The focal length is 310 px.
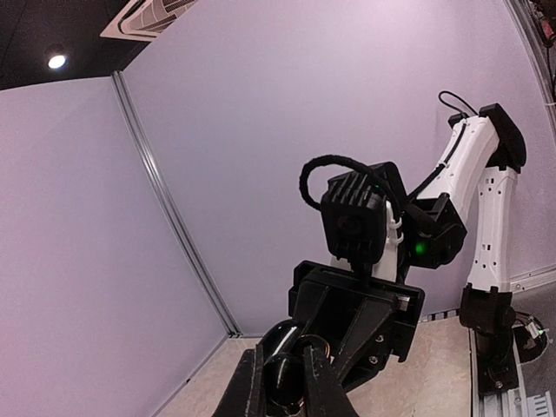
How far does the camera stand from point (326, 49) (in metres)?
0.584

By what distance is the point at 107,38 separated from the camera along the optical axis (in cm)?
230.8

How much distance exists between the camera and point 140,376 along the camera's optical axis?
0.668 meters

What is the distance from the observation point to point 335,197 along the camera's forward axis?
0.166 metres

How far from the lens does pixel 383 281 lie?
206 millimetres

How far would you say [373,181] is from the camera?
0.581 feet

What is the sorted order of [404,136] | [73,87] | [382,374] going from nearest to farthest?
[382,374]
[404,136]
[73,87]

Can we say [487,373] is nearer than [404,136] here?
Yes

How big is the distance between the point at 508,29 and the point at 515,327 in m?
0.573

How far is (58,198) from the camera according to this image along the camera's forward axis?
62.8 centimetres

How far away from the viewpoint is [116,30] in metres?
2.156

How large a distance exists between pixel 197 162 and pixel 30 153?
46.2cm

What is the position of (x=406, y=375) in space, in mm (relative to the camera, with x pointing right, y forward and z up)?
(238, 482, -311)

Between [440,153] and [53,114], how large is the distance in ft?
3.123

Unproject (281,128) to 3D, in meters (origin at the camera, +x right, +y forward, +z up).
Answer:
(0.005, 0.689, 0.185)

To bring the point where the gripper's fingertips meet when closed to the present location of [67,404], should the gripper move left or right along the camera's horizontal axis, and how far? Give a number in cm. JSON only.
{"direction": "left", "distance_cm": 48.4}

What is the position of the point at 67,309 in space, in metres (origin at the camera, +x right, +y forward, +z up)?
(-0.495, 0.574, -0.236)

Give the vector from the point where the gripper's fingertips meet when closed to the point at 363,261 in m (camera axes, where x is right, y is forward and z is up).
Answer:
(0.051, 0.088, 0.019)

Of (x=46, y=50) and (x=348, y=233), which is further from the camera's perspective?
(x=46, y=50)

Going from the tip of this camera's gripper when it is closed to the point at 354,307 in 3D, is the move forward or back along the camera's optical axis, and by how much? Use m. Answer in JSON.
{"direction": "forward", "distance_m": 0.101}

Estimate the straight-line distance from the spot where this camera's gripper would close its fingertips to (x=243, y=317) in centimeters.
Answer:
91.4

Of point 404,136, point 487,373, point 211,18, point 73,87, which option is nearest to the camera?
point 487,373

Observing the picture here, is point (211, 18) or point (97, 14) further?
point (97, 14)

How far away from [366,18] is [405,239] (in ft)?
1.567

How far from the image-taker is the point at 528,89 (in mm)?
429

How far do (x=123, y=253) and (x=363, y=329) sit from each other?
29.56 inches

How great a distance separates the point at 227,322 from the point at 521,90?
1.041m
